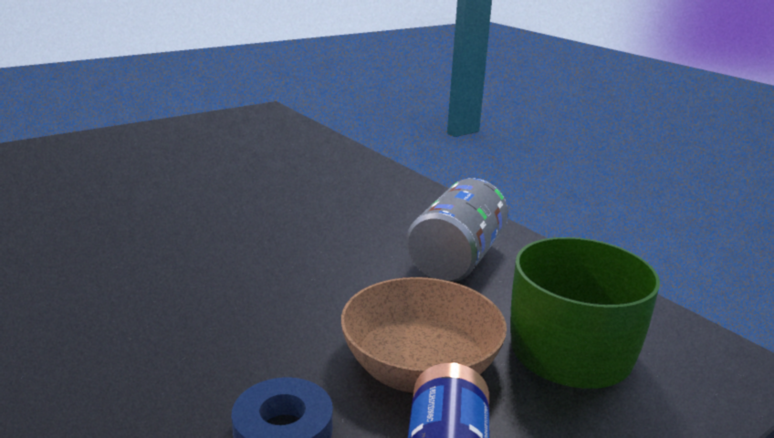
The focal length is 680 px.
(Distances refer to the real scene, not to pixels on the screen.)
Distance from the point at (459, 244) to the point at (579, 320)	16.6 cm
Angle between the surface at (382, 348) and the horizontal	0 degrees
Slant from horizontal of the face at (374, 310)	61 degrees
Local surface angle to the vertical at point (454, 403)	87 degrees
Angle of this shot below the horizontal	25 degrees
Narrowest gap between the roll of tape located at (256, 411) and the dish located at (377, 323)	3.9 cm
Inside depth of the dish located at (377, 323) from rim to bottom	3.2 cm
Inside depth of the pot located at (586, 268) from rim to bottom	7.7 cm
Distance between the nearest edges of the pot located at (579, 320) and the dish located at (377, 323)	0.8 cm
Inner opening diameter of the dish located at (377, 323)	12.9 cm
